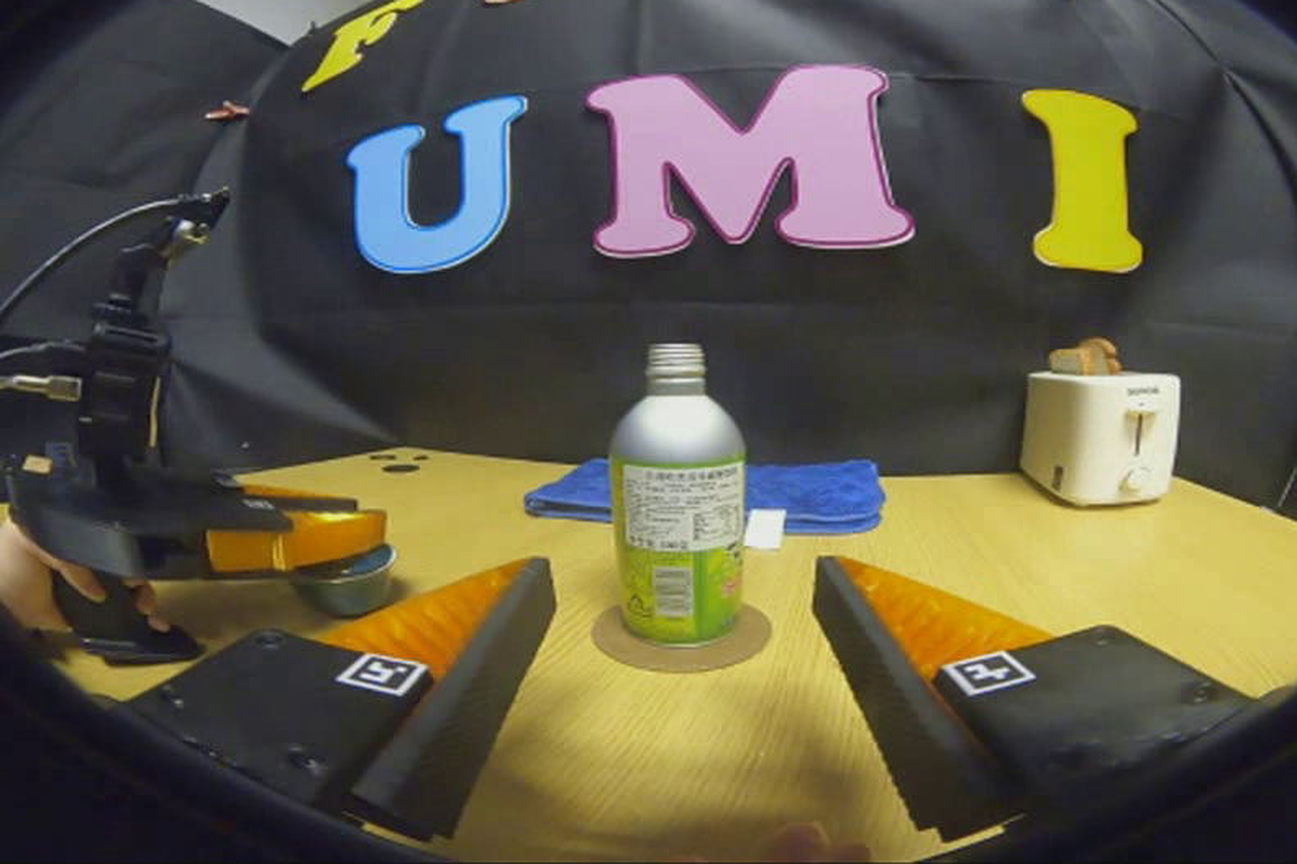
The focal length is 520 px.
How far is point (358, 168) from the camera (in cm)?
61.5
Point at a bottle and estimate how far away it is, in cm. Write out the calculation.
Pixel: (678, 494)
Opposite edges: (610, 495), (746, 495)
Size in pixels = 746 - 610 = 136 px
Physical size ≈ 6.6 cm
Distance from the camera = focal length · physical size / size in pixels = 520 · 6.6 / 136 = 25.2 cm
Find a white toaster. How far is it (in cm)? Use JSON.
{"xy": [1099, 433], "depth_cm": 35.3}
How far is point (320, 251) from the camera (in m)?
0.626
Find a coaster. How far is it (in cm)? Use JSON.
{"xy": [686, 656], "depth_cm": 23.4}
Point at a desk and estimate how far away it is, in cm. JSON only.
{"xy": [1107, 559], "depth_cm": 26.2}
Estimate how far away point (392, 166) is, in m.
0.606
